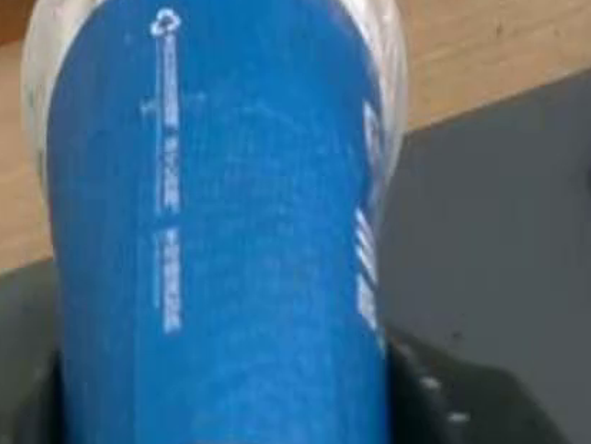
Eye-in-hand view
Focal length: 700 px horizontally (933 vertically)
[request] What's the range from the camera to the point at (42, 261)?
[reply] 235 millimetres.
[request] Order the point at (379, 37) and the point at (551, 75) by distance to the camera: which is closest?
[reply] The point at (379, 37).
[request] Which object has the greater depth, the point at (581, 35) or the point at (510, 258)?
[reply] The point at (581, 35).
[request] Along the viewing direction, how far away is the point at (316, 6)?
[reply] 129 millimetres.
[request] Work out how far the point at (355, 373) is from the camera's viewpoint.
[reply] 102 millimetres.
